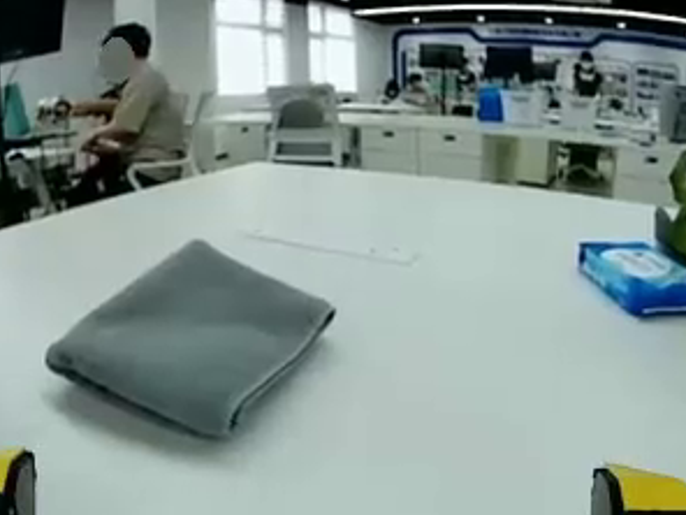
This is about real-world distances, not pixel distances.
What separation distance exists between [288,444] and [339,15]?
6.392m

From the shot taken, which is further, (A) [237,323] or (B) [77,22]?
(B) [77,22]

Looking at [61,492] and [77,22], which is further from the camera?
[77,22]

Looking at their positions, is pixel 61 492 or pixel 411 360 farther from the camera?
pixel 411 360

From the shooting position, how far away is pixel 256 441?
305mm

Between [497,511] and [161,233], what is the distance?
2.240 ft

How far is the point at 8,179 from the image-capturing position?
5.834ft

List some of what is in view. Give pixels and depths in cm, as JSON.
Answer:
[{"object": "grey towel", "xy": [193, 332], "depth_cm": 37.0}, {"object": "white table", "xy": [471, 409], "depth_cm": 33.9}, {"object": "blue packet", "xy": [640, 274], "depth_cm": 48.6}]

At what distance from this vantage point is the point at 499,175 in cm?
314.6

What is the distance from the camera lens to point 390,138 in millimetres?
2887

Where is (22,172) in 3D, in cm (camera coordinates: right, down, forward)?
(-145.0, -37.4, 184.9)

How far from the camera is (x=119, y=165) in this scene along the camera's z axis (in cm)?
206.6

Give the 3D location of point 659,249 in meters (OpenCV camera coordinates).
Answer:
(0.424, -0.006, 0.557)

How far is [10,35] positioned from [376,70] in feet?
16.868

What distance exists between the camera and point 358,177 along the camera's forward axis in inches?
47.79

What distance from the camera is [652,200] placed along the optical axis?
2.312 m

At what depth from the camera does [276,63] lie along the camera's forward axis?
5.621 meters

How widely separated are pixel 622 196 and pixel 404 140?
1327 millimetres
